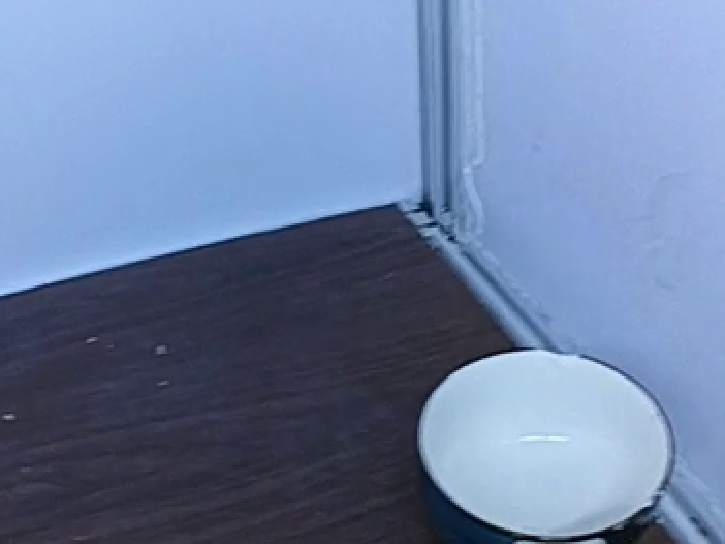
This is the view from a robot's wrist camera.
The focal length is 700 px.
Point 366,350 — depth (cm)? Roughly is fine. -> 45 cm
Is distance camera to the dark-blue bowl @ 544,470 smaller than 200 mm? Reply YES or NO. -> NO
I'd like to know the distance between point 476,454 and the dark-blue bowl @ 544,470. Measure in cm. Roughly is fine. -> 4 cm
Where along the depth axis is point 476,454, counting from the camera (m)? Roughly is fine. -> 0.33 m
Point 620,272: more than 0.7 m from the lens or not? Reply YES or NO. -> NO
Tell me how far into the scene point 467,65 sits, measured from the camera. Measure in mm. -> 566 mm
